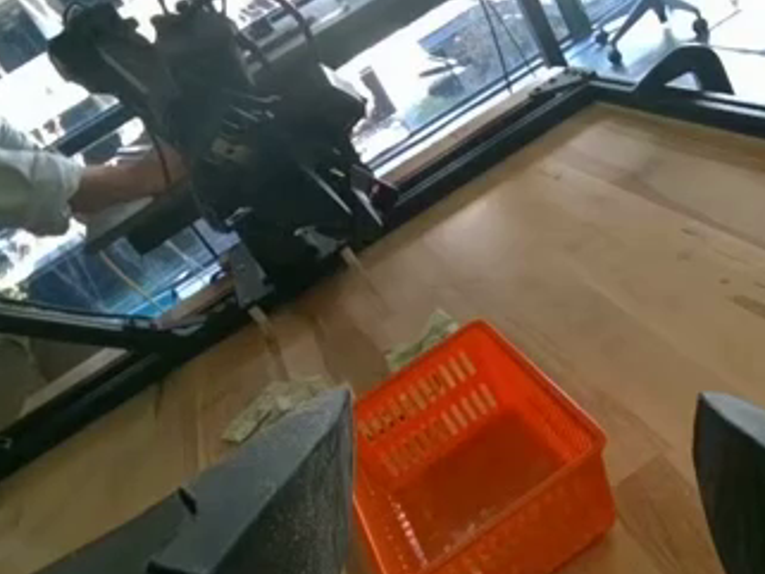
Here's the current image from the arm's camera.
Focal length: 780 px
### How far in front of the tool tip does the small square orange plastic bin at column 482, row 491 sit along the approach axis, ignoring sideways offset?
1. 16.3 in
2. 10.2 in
2

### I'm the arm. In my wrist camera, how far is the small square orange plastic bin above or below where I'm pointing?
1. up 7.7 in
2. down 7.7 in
2

